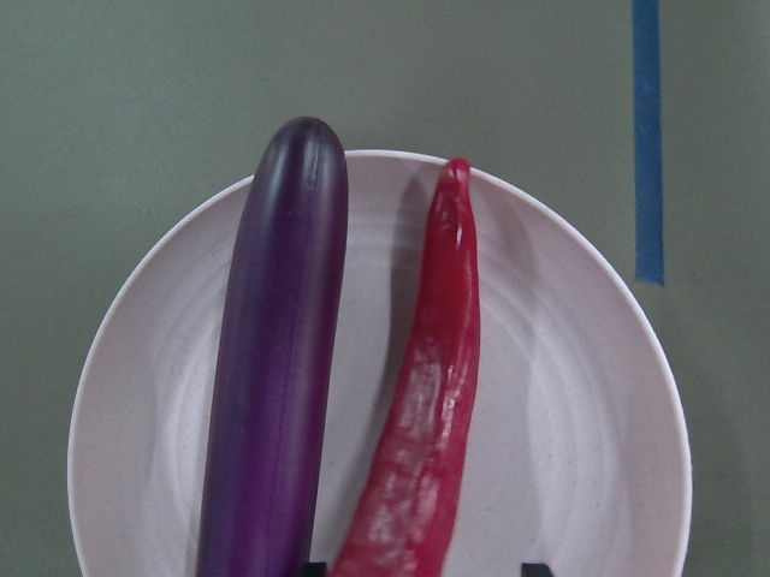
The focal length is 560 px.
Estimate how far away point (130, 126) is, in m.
0.272
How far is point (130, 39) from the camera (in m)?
0.278
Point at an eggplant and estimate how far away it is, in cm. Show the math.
Pixel: (284, 283)
Endpoints: (220, 343), (331, 356)
Apparent size = sqrt((331 - 220)**2 + (356 - 343)**2) = 112 px
Physical size ~ 3.8 cm
Depth = focal length * physical size / apparent size = 560 * 3.8 / 112 = 19.0 cm
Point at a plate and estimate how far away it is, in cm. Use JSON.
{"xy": [575, 481], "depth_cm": 20.3}
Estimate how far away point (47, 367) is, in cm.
26.3
